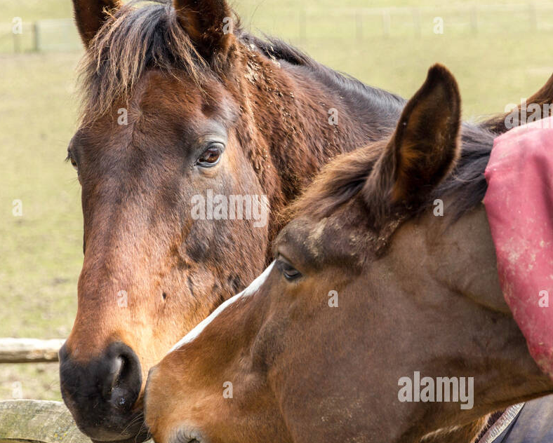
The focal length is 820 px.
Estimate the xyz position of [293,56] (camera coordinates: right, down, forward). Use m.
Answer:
(0.07, -0.69, 3.42)

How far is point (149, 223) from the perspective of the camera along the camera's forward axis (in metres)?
2.58

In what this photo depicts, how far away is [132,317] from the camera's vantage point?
2.44m

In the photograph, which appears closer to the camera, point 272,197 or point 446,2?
point 272,197

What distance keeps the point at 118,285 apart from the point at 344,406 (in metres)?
0.97

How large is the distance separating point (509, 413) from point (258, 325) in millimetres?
905

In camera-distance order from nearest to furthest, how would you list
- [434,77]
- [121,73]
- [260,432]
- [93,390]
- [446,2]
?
1. [434,77]
2. [260,432]
3. [93,390]
4. [121,73]
5. [446,2]

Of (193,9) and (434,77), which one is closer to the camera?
(434,77)

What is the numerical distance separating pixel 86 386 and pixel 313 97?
1.49 m

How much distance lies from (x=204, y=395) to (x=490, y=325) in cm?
69

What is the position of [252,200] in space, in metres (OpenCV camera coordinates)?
(-0.08, -0.07, 2.87)

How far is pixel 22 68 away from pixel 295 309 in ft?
86.9

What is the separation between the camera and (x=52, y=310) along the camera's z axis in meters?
8.22

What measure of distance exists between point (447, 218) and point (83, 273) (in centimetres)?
131

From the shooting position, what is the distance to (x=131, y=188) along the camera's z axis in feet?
8.52

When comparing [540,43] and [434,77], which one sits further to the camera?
[540,43]

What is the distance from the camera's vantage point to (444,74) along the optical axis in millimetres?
1564

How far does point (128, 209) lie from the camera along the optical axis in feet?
8.41

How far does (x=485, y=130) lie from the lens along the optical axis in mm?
2085

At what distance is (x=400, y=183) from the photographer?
5.49ft

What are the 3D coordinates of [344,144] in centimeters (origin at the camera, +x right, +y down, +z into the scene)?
(26, -29, 314)

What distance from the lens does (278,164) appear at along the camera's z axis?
303 cm

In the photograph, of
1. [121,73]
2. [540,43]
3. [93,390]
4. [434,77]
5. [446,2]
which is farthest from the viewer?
[446,2]
